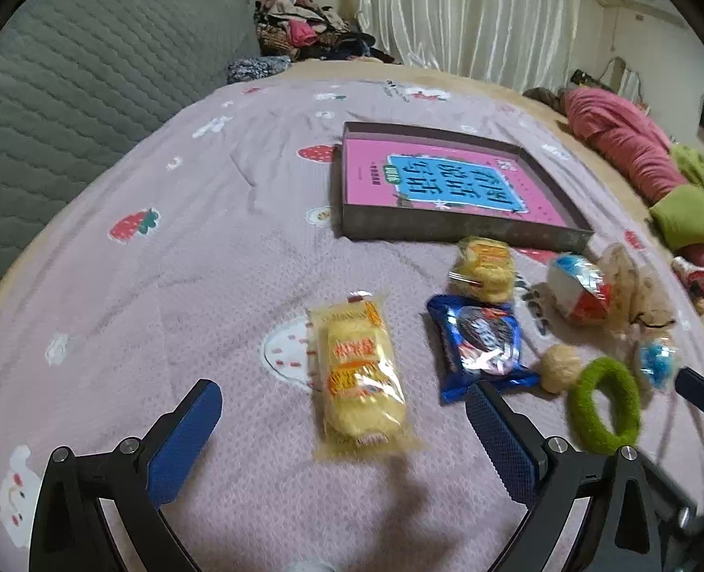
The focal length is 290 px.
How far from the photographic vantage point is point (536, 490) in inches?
2.02

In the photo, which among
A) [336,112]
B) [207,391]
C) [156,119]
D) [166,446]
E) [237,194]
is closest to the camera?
[166,446]

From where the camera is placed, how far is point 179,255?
22.5 cm

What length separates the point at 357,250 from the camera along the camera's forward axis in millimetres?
251

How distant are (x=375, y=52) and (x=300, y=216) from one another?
2.102m

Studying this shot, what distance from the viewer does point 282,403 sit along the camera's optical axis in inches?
6.05

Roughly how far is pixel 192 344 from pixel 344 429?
11.5 centimetres

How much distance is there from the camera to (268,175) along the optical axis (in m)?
0.324

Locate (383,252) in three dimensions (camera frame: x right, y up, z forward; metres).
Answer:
(0.027, 0.029, 0.252)

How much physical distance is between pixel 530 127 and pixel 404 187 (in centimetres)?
57.9

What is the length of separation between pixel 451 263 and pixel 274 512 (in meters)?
0.230

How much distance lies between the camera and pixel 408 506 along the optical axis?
116 mm

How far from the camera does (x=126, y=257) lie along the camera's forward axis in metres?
0.217

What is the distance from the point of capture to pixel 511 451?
0.069m

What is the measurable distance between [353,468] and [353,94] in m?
0.701

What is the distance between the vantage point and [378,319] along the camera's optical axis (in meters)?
0.169

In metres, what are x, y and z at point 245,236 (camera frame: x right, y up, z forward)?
(-0.095, 0.044, 0.247)

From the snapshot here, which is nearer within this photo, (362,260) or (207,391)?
(207,391)

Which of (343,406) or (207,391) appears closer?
(207,391)

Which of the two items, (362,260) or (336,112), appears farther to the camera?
(336,112)

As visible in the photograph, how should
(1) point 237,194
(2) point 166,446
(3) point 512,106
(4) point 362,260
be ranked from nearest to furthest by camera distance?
(2) point 166,446 < (4) point 362,260 < (1) point 237,194 < (3) point 512,106

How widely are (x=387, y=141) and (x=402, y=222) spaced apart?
0.223 m

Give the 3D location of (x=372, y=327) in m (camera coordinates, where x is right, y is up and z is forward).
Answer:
(0.012, -0.023, 0.165)
